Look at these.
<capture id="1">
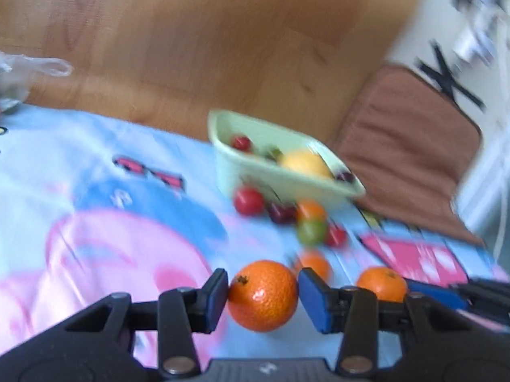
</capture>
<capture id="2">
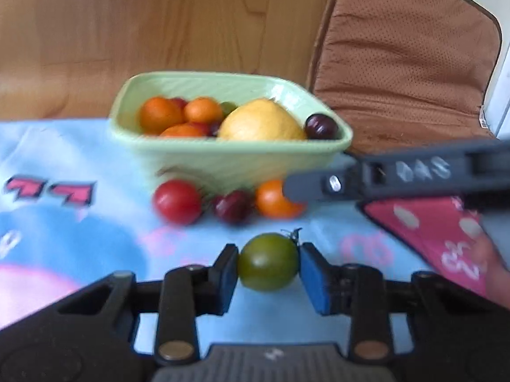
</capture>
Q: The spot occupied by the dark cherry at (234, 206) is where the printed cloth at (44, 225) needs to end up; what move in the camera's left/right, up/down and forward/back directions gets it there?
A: Right: 4.7 inches, up: 0.5 inches, forward: 1.1 inches
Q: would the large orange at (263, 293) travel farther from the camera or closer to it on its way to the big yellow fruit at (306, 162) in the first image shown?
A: Farther
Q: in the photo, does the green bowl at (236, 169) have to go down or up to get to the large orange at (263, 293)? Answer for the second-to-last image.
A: Down
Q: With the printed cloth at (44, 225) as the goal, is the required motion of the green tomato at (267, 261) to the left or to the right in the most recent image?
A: Left
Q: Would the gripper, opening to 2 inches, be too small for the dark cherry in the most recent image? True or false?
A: False
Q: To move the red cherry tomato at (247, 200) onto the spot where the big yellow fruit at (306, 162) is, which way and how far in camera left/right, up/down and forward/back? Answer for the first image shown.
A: Right: 2.3 inches, up: 1.6 inches, forward: 1.5 inches
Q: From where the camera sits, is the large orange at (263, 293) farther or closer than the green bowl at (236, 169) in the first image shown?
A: Closer
